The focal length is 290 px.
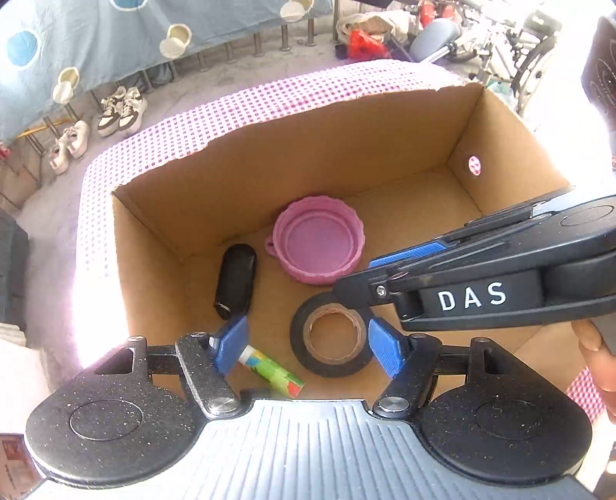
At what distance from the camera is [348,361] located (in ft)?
0.65

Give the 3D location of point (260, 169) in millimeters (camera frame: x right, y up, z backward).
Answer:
(-36, 60, -198)

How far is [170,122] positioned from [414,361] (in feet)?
1.23

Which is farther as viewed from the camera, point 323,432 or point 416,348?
point 416,348

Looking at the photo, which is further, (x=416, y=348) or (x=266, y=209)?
(x=266, y=209)

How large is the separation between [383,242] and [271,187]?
0.10m

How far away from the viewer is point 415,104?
7.68 inches

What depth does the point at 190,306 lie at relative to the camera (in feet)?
0.74

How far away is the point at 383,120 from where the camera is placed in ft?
0.66

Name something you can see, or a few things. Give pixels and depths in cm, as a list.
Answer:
- cardboard box (347,150): 21.5 cm

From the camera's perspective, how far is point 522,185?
0.20 meters

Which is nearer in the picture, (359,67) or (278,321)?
(278,321)

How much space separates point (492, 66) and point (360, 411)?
1380mm

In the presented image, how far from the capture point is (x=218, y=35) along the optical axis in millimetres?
973

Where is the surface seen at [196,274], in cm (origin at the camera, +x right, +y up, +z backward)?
(-9.9, -1.8, -23.8)

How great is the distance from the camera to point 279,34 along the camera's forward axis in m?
1.13

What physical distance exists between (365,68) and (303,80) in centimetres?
9.6

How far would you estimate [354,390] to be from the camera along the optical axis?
7.69 inches
